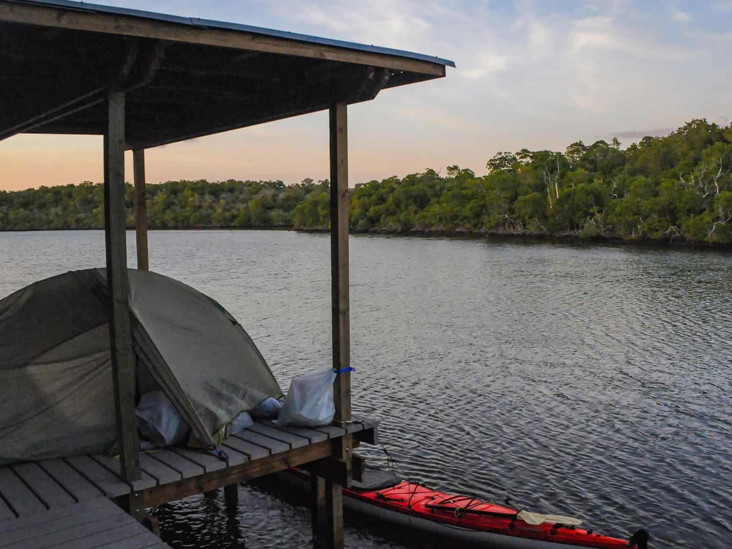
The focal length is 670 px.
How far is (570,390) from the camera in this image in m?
18.1

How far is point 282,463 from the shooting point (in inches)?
292

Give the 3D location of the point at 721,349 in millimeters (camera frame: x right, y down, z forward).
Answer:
(12079, 2558, 22391)

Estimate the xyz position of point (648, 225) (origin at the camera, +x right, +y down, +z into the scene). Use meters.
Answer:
(32.85, -5.65, 77.10)

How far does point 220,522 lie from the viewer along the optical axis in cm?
1027

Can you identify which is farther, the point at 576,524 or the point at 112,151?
the point at 576,524

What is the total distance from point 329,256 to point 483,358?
5760 centimetres

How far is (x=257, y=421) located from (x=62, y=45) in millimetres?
4568

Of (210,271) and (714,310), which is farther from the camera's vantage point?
(210,271)

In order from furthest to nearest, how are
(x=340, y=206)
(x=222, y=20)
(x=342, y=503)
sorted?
(x=342, y=503) > (x=340, y=206) > (x=222, y=20)

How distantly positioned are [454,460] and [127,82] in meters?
9.43

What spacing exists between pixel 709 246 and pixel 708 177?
13.7 metres

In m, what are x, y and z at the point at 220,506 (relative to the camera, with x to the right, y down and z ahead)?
(-2.31, 3.71, 10.71)

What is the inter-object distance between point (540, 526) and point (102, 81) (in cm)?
715

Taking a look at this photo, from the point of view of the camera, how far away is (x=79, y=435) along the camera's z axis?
276 inches

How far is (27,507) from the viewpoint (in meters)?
5.68

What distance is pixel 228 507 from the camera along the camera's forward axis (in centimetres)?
1052

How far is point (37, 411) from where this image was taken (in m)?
7.01

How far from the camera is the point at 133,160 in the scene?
10016 millimetres

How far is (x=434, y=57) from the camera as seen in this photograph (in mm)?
7150

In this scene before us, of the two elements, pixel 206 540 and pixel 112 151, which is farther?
pixel 206 540

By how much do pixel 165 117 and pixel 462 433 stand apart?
9142mm

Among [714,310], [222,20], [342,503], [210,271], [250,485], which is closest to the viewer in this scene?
[222,20]
